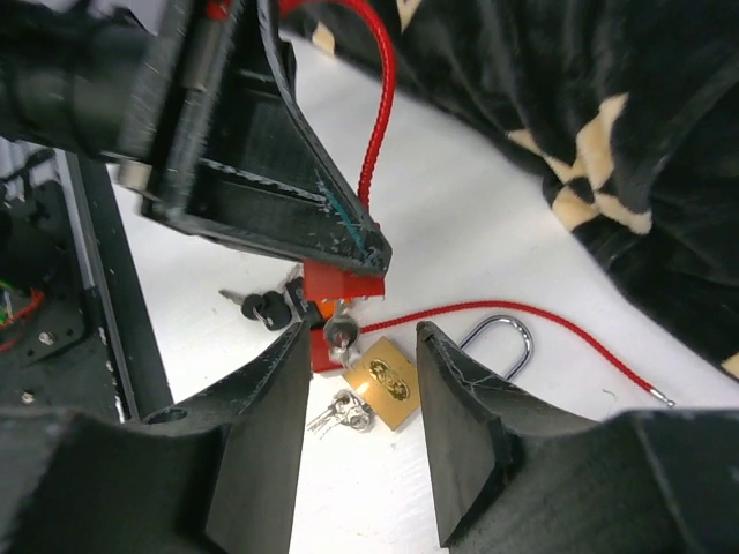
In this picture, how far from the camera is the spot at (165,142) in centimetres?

16.1

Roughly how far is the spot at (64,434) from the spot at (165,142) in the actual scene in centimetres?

15.0

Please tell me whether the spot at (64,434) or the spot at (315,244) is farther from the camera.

spot at (315,244)

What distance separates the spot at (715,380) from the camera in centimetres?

30.9

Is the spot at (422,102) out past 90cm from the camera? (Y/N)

N

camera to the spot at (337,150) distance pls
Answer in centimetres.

43.6

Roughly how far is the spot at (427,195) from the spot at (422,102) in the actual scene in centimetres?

10.5

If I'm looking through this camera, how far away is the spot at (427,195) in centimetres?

40.1

